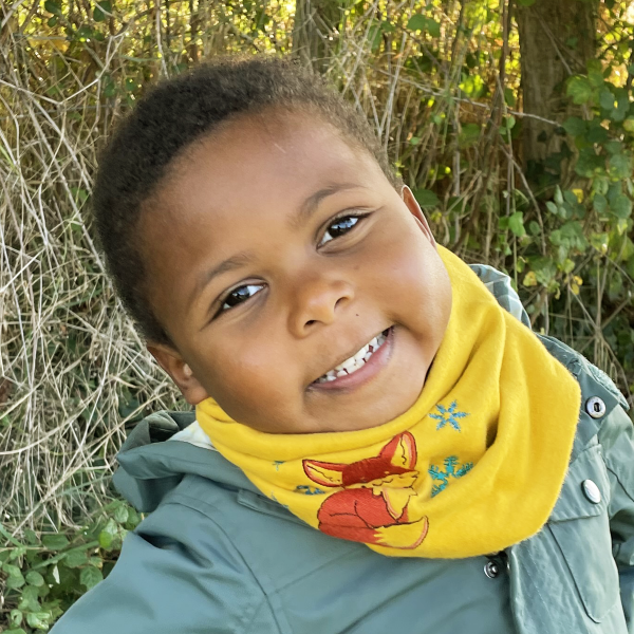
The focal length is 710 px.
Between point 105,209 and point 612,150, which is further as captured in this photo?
point 612,150

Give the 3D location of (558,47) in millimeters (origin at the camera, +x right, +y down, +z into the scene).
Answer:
(901, -1008, 2662)

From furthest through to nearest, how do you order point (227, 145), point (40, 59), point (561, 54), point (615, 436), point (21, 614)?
point (561, 54) > point (40, 59) > point (21, 614) > point (615, 436) > point (227, 145)

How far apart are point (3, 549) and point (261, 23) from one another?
174cm

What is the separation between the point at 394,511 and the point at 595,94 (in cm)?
168

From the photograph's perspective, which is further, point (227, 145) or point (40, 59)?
point (40, 59)

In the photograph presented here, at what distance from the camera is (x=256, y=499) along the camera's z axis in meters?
1.24

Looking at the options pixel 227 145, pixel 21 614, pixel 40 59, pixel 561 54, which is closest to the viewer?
pixel 227 145

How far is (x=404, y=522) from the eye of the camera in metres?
1.16

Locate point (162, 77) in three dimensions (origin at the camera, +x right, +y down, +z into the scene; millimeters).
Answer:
(-447, -691, 2059)

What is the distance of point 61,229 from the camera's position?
7.46 feet

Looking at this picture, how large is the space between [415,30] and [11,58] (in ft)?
3.97

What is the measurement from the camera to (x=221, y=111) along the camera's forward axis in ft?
3.77

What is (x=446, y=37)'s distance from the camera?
2465 mm

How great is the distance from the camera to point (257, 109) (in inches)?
45.6

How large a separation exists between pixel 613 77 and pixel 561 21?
0.96ft

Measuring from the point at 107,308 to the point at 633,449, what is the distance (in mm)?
1599

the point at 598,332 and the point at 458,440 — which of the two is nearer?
the point at 458,440

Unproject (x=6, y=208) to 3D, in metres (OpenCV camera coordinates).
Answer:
(-0.93, -0.33, 2.14)

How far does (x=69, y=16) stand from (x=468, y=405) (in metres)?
1.75

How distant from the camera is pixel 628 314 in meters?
2.87

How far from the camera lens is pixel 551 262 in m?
2.48

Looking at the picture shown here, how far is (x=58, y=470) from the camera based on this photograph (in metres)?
2.17
